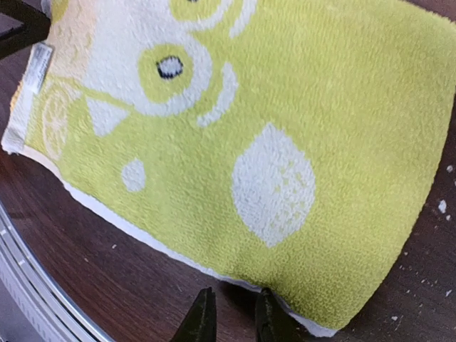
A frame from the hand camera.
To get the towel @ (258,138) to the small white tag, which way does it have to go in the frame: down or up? up
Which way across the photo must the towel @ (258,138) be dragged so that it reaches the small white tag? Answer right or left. left
